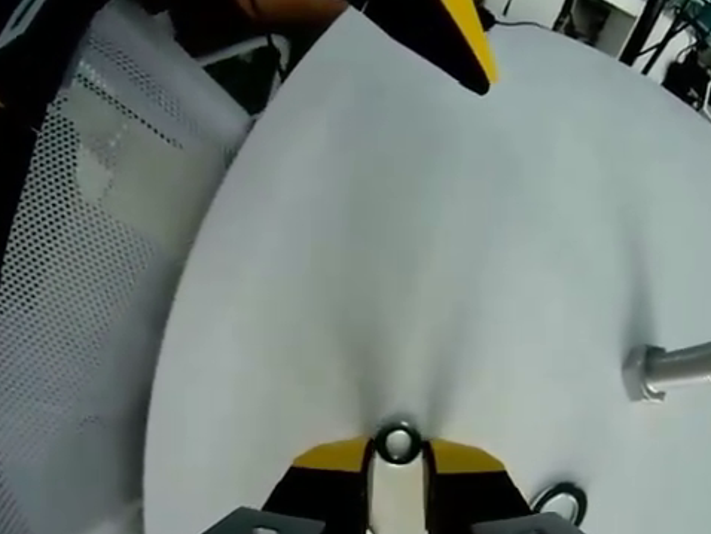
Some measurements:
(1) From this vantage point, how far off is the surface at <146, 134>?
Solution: About 140 millimeters
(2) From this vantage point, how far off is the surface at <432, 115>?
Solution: About 181 millimeters
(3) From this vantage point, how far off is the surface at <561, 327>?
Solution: About 124 millimeters
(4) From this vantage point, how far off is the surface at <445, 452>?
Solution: About 83 millimeters
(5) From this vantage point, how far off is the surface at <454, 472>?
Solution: About 71 millimeters
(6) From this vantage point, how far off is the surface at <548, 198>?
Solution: About 151 millimeters
